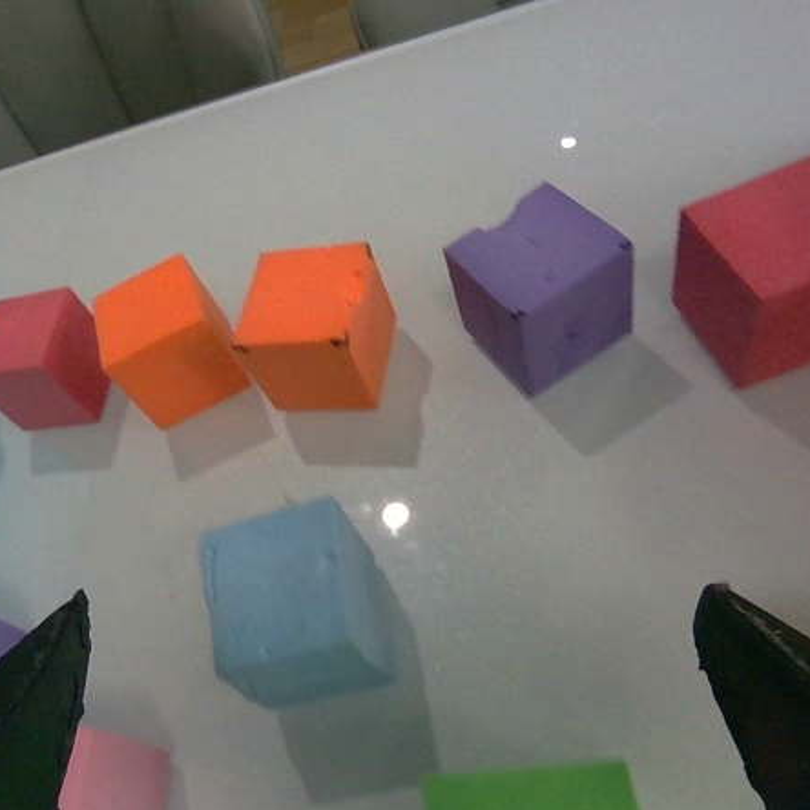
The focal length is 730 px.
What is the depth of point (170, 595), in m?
0.373
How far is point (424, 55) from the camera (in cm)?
54.1
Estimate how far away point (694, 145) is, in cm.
39.9
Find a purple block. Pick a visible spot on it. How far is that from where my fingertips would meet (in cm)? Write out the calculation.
Where the fingertips would meet: pixel (359, 609), depth ≈ 10.0 cm
Purple block: pixel (542, 281), depth ≈ 31.1 cm
Forward = object depth - fingertip depth = 31.1 - 10.0 = 21.1 cm
Right of the fingertips ≈ 9.5 cm
Down from the fingertips ≈ -9.3 cm
Straight-line distance = sqrt(forward^2 + right^2 + down^2) = sqrt(21.1^2 + 9.5^2 + (-9.3)^2) = 24.9 cm
